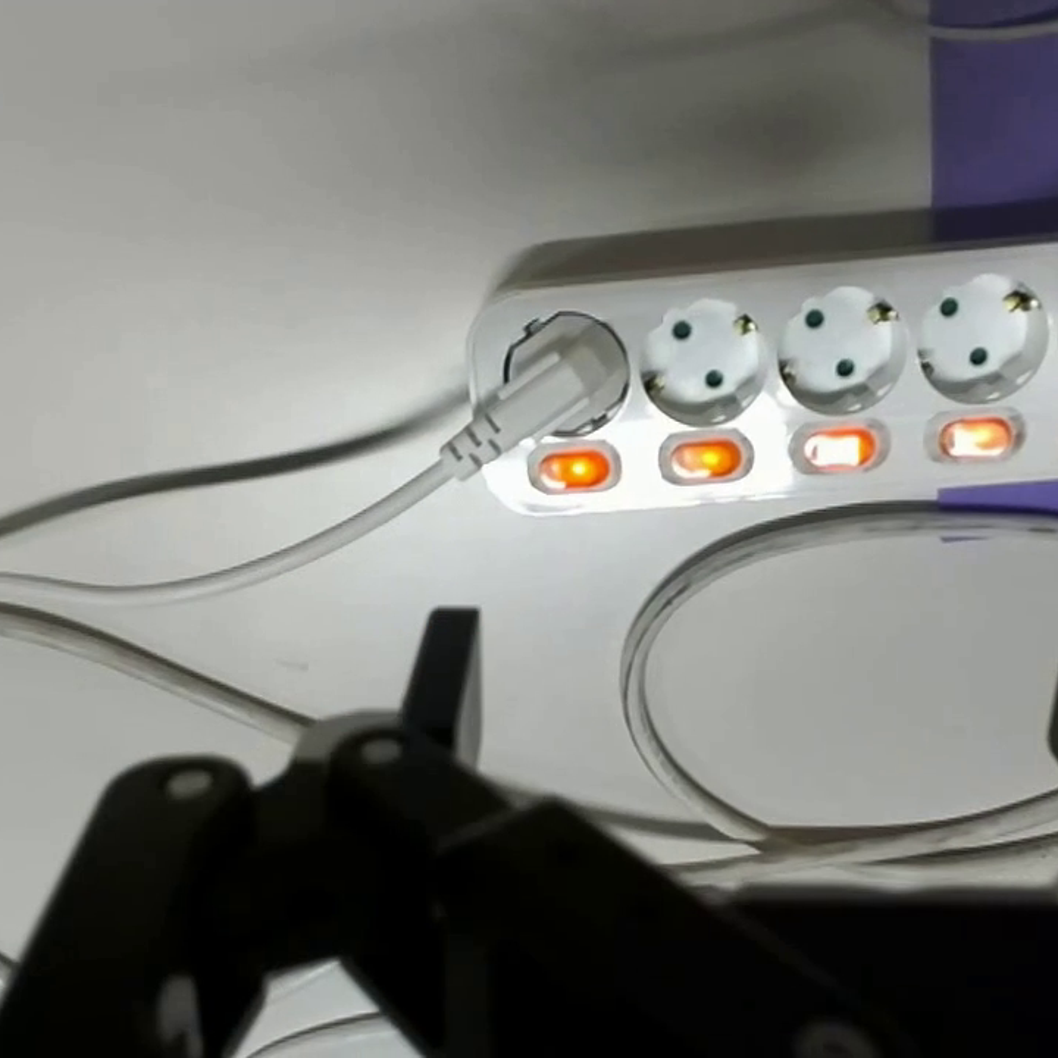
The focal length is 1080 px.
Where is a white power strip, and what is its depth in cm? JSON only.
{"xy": [923, 328], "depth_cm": 33.1}
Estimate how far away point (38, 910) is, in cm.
44.5
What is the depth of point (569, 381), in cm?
31.3
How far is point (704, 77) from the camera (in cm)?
34.0
